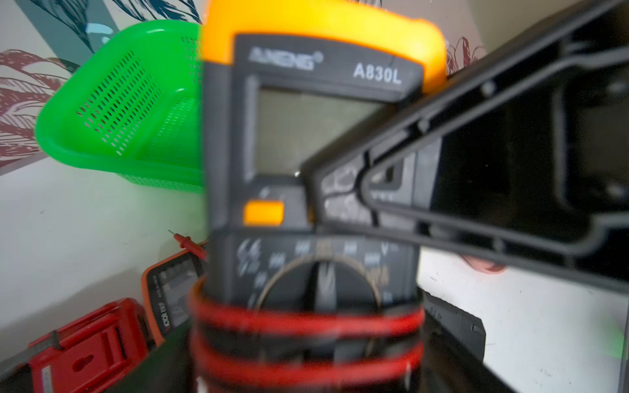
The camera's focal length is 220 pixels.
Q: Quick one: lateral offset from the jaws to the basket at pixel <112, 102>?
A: Left: 26.7 cm.
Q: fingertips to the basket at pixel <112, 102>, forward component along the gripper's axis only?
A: 25.4 cm.
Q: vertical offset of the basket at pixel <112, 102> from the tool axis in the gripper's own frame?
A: Up: 5.5 cm.
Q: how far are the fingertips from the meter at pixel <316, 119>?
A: 7.8 cm.
